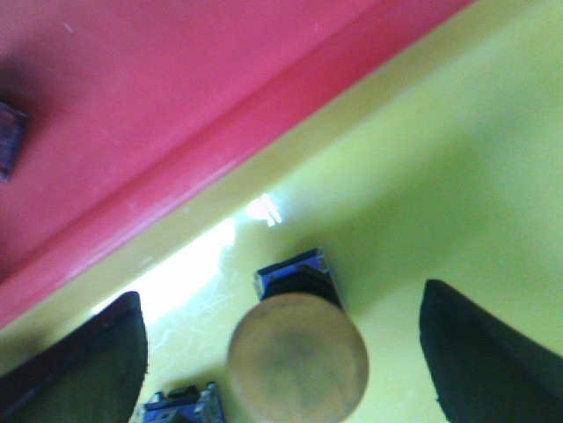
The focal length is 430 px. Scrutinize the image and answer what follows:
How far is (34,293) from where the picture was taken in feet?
0.563

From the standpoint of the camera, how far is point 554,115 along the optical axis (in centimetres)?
17.3

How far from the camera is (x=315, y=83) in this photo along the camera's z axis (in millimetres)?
154

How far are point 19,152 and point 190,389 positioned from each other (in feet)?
0.428

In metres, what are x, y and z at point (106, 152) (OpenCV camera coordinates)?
(-0.077, -0.022, 0.195)

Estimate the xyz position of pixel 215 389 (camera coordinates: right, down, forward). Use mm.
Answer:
(-27, 82, 191)

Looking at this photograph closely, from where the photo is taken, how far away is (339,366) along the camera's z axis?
115mm

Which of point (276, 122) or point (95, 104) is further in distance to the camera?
point (95, 104)

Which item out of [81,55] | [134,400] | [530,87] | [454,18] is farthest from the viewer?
[81,55]

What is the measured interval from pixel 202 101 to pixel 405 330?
5.16 inches

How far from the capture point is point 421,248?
0.601ft

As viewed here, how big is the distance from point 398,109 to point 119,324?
0.135 m

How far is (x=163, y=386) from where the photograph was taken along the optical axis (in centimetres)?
20.1

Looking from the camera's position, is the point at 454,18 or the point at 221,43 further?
the point at 221,43

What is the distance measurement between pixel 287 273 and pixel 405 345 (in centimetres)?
6.3

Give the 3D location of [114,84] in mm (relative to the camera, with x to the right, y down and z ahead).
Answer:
(-73, -52, 193)

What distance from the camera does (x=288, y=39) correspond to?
181mm

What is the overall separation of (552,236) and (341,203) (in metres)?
0.085

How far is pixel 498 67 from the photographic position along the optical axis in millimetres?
174

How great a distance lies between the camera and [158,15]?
0.189 meters

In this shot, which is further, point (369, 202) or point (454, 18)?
point (369, 202)

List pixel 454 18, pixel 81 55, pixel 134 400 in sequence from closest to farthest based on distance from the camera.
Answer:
pixel 134 400, pixel 454 18, pixel 81 55

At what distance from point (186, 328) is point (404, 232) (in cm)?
10.6
